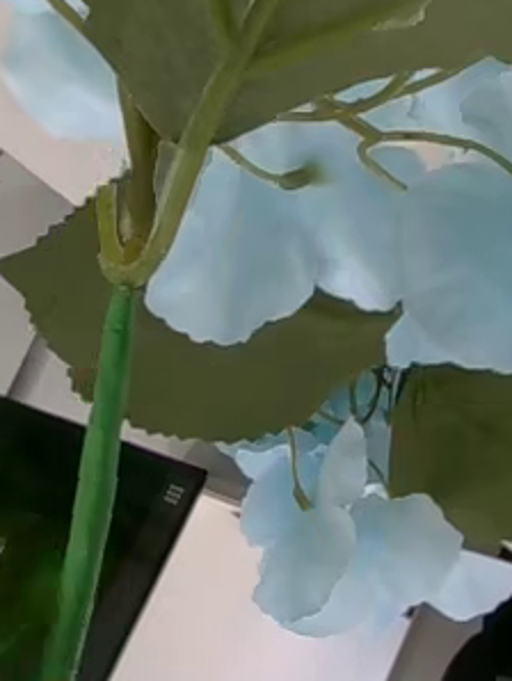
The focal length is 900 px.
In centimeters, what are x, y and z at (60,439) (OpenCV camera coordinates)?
(-24.1, 12.0, 111.5)

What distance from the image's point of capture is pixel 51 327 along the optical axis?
23.1 cm

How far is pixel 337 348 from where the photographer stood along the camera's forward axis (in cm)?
26.9

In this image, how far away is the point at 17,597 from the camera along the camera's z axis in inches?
40.34

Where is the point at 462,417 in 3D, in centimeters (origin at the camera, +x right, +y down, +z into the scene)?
(7.2, 2.6, 31.8)

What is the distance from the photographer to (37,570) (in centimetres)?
103.3

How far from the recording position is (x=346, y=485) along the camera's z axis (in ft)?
0.89

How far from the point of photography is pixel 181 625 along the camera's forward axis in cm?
297.1

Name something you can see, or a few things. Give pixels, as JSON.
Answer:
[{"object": "bloom", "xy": [444, 236]}, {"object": "stem", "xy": [90, 487]}]

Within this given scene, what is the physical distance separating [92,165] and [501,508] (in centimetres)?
19.0

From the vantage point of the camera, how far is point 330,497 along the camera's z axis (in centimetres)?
27.5

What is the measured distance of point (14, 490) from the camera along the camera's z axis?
110.6 centimetres
